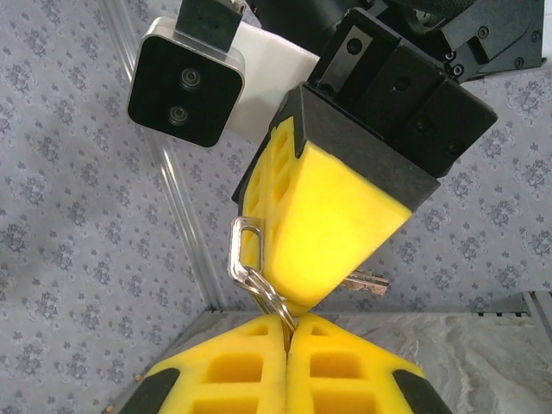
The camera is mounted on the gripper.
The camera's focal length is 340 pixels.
Keeping the key at (x=369, y=281) still, would the gripper need to go left to be in line with it?
(A) No
(B) Yes
A

which direction does the silver clip at (x=235, y=252) need to be dragged to reach the key at (x=369, y=281), right or left?
(A) left
(B) right
B

